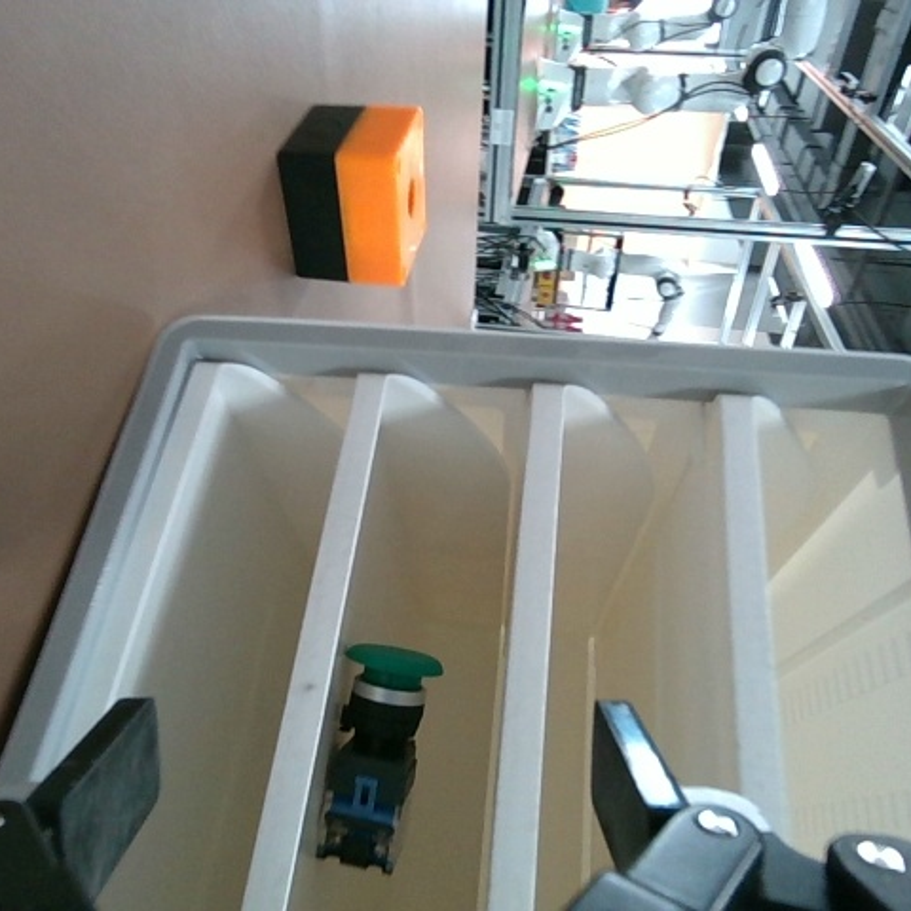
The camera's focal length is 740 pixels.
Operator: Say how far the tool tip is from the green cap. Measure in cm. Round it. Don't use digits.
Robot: twelve centimetres
